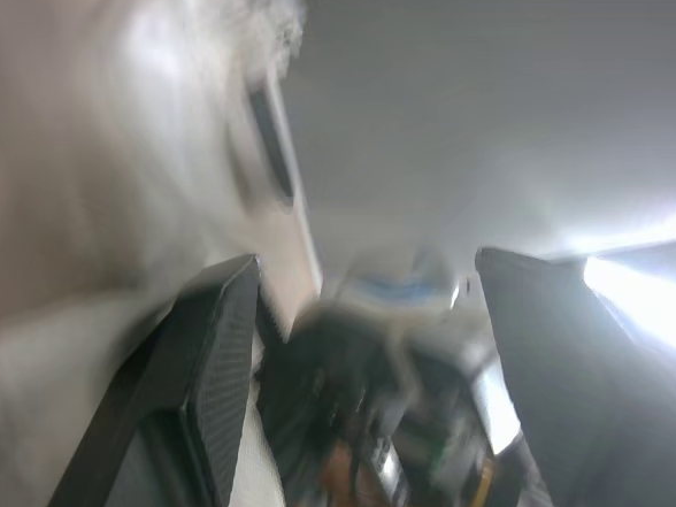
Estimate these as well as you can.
What is the depth value of the spot at pixel column 220, row 499?
[A] 4.7 cm [B] 6.9 cm [C] 10.2 cm [D] 15.0 cm
-> [B] 6.9 cm
dist the spot at pixel column 238, row 443 to the spot at pixel column 240, row 402?
-> 0.7 cm
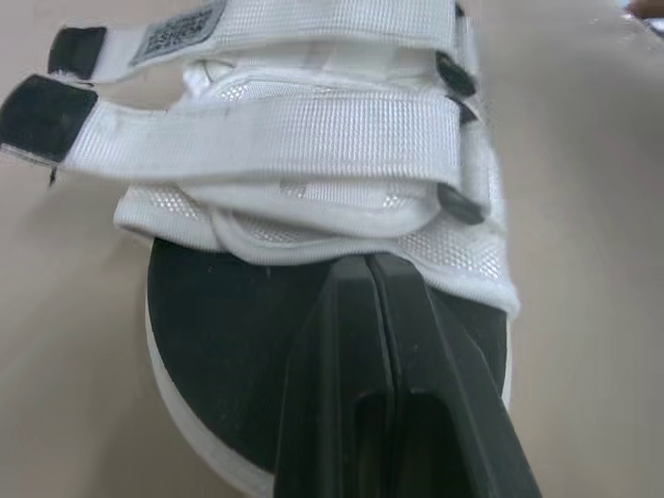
What is the depth value of the spot at pixel column 123, row 466?
[A] 9.0 cm [B] 5.8 cm
-> [A] 9.0 cm
dist the spot at pixel column 201, row 367 to the spot at pixel column 37, row 365?
[A] 2.2 cm [B] 1.4 cm [C] 5.2 cm [D] 3.4 cm
-> [C] 5.2 cm
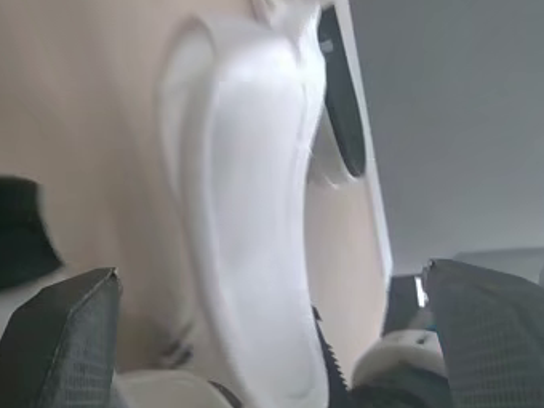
What is the depth value of the spot at pixel column 540, row 407?
[A] 7.0 cm [B] 19.5 cm [C] 4.2 cm [D] 11.7 cm
-> [A] 7.0 cm
dist the spot at pixel column 540, row 407 to the spot at pixel column 204, row 400?
[A] 14.2 cm [B] 8.2 cm
-> [B] 8.2 cm
